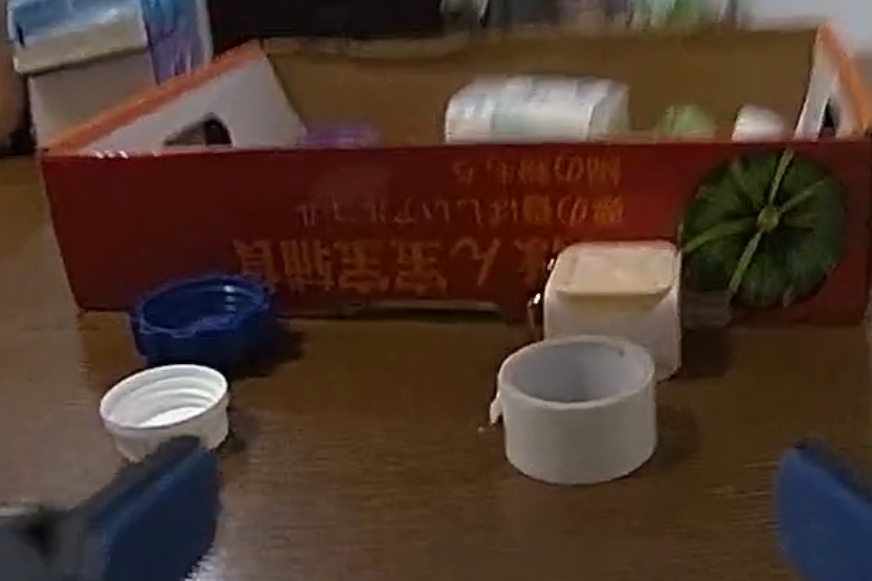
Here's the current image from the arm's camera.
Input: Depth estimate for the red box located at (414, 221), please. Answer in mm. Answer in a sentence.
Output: From the viewpoint of this photo, the red box located at (414, 221) is 375 millimetres away.
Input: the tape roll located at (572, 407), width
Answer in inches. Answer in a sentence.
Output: The breadth of the tape roll located at (572, 407) is about 1.8 inches.
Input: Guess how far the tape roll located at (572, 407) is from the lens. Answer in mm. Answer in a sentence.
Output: From where the picture was taken, the tape roll located at (572, 407) is about 276 millimetres away.
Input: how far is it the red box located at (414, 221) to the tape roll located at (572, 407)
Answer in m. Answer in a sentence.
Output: The real-world distance between the red box located at (414, 221) and the tape roll located at (572, 407) is approximately 0.120 metres.
